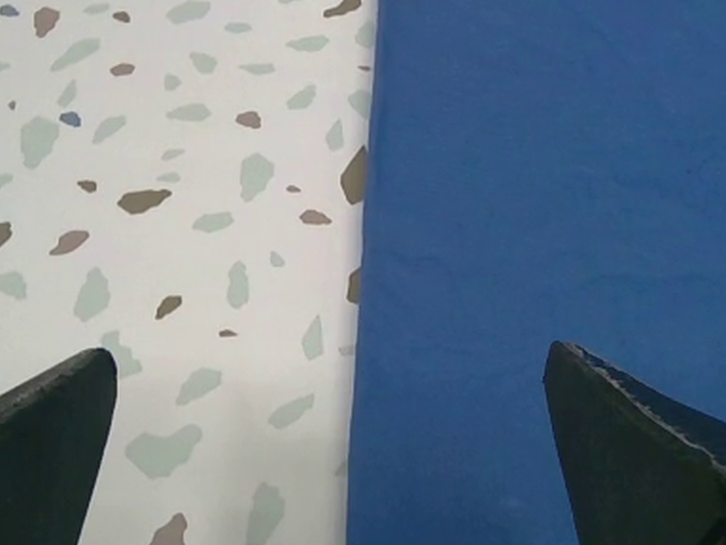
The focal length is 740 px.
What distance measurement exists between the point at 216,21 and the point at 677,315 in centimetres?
22.4

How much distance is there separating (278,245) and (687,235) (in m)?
0.136

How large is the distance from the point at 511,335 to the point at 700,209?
0.081m

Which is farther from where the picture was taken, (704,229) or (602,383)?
(704,229)

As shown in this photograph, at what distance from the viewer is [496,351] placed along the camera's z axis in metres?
0.222

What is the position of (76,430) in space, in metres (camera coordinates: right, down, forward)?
(-0.050, 0.028, 0.130)

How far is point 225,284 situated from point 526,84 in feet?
0.449

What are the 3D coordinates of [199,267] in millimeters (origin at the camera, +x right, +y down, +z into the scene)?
(-55, -2, 251)

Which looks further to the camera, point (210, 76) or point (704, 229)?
point (210, 76)

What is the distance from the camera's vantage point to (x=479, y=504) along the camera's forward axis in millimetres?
199

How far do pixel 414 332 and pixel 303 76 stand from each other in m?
0.127

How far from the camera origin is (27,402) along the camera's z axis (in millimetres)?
115

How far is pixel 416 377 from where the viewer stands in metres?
0.220

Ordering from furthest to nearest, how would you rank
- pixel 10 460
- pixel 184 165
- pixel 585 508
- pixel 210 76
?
1. pixel 210 76
2. pixel 184 165
3. pixel 585 508
4. pixel 10 460

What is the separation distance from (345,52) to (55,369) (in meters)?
0.209

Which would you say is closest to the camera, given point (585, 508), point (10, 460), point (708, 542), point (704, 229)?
point (708, 542)

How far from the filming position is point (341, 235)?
25.4cm

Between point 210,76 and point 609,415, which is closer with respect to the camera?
point 609,415

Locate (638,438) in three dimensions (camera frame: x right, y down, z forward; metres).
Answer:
(0.038, 0.023, 0.102)

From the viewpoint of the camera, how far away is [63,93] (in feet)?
0.993

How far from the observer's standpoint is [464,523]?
196mm

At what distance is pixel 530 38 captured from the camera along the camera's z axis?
29.3 cm

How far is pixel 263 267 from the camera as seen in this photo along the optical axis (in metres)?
0.249
